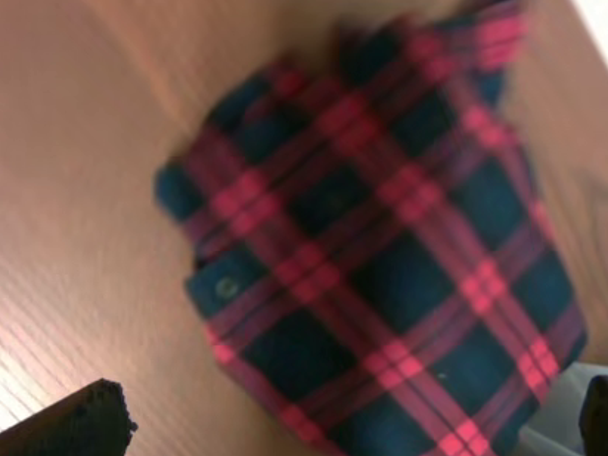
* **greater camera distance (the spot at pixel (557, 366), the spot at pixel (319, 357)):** spot at pixel (557, 366)
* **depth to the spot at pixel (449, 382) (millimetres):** 289
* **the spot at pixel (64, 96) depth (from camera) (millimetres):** 268
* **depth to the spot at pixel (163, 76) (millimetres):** 286
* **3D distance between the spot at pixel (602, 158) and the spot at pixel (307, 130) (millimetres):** 306
